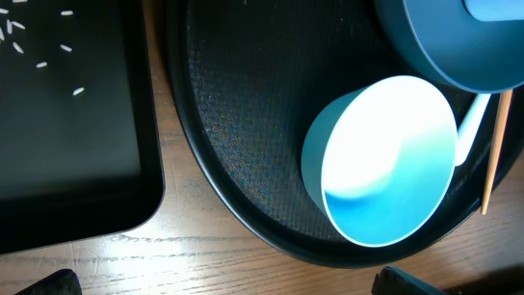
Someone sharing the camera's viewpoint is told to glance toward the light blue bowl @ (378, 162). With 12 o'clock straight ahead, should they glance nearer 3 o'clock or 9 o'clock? 3 o'clock.
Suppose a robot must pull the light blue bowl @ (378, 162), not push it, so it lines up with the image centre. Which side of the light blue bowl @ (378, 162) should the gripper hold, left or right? Left.
